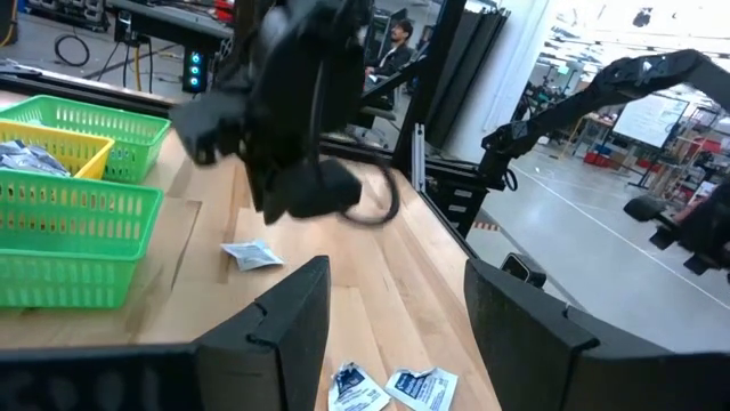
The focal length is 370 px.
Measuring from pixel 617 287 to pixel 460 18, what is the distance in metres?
2.143

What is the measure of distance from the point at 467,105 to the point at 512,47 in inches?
24.82

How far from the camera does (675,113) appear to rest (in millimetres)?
3185

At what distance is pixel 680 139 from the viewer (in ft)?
10.453

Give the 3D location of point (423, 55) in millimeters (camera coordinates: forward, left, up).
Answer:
(719, -109, 299)

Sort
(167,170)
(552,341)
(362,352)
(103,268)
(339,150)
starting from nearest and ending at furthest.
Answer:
(552,341) < (103,268) < (362,352) < (167,170) < (339,150)

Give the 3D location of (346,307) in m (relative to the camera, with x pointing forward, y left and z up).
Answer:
(0.358, 0.021, -0.096)

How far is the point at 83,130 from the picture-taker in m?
0.481

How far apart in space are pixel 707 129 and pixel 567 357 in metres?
4.162

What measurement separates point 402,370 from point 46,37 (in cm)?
437.6

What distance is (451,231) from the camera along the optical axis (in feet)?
1.922

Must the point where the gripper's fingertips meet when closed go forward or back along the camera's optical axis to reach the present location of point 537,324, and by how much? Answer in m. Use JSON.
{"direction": "back", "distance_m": 0.040}

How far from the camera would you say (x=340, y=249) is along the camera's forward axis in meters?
0.447

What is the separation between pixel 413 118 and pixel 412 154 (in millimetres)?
77

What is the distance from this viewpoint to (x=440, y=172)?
0.818 metres

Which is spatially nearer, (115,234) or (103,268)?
(103,268)

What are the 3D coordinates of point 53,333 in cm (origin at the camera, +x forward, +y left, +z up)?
(24.6, 21.3, -8.4)

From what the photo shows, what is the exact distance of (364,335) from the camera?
0.332m

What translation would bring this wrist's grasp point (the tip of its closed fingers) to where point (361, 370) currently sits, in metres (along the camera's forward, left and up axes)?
(0.184, 0.016, -0.110)

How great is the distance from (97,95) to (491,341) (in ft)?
2.544

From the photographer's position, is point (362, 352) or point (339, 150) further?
point (339, 150)

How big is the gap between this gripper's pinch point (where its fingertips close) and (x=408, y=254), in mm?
381

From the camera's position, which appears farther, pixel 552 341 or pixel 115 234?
pixel 115 234

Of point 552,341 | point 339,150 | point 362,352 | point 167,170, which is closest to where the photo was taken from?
point 552,341

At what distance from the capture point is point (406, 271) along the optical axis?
44.8cm

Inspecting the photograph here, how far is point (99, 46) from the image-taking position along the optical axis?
131.98 inches

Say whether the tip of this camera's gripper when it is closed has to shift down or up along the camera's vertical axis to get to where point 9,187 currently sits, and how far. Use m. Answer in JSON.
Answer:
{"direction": "up", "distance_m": 0.036}
